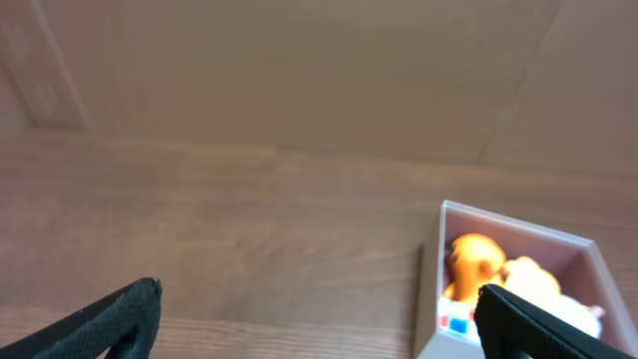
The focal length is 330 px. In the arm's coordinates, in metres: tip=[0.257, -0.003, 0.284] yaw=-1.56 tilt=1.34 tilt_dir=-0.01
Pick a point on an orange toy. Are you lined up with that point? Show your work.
Orange toy: at (477, 255)
Where the gripper would land, going straight down: below the image
Offset right in the image ~ 0.233 m
Offset up in the image ~ 0.212 m
Image right, in the arm's axes = (cos(yaw), sin(yaw)) = (cos(-1.56), sin(-1.56)) = (0.011, -1.000)
Image up, in the arm's axes = (-sin(yaw), cos(yaw)) = (1.000, 0.011)
Move = offset right * image right + offset up * image up = 0.233 * (0.011, -1.000) + 0.212 * (1.000, 0.011) = (0.215, -0.231) m
New position = tip + move = (0.257, -0.003) + (0.215, -0.231) = (0.472, -0.234) m
Distance to move = sqrt(0.215**2 + (-0.231)**2) = 0.316 m
Lined up (within 0.02 m)? 0.316 >= 0.02, so no
